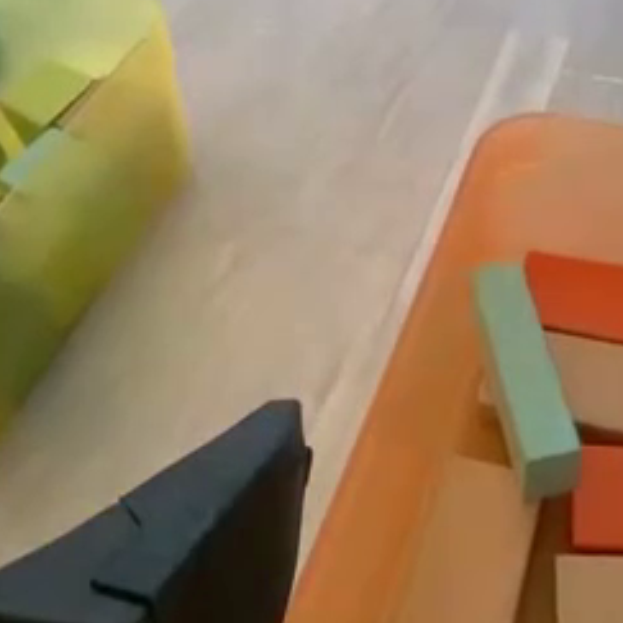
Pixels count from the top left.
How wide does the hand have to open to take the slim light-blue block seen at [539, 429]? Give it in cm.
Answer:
1.7 cm.
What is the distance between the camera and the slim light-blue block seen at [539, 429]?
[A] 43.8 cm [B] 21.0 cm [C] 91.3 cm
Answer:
B
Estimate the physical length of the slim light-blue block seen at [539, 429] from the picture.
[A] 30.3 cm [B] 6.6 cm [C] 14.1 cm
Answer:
B
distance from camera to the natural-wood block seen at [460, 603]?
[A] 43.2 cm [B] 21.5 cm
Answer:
B
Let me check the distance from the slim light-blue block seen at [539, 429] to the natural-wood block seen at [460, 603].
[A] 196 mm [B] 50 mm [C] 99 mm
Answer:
B
